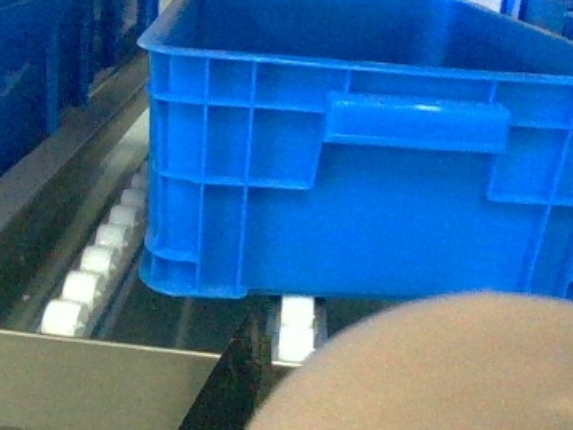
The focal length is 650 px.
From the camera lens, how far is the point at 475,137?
1.214 feet

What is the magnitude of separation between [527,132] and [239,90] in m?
0.171

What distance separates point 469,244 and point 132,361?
0.718ft

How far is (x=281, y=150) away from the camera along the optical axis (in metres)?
0.380

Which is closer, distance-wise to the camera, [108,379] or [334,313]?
[108,379]

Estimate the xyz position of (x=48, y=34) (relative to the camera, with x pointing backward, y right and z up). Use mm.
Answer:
(-601, -227, 173)

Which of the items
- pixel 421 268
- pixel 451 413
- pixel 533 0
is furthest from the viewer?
pixel 533 0

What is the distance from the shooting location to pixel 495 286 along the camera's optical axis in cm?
43.5

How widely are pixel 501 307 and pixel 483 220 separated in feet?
1.089

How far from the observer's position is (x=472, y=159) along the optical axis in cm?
39.2

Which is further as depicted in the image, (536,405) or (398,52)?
(398,52)

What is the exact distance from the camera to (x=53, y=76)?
624 mm

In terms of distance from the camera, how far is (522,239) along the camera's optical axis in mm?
420

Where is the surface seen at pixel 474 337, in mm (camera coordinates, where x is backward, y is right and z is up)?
(-88, 25, -16)

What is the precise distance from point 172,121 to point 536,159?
21.9 cm

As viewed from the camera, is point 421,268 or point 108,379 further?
point 421,268

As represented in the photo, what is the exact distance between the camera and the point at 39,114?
60.7 centimetres

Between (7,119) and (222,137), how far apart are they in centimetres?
25.6

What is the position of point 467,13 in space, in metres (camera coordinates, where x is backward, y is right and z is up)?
(-0.733, 0.206, 0.231)

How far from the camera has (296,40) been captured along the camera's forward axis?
0.767 m

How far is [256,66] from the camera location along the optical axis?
0.353m

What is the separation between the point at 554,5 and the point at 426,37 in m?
0.248

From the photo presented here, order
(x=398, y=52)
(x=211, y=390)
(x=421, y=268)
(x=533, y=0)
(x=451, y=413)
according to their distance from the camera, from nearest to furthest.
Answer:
(x=451, y=413) < (x=211, y=390) < (x=421, y=268) < (x=398, y=52) < (x=533, y=0)
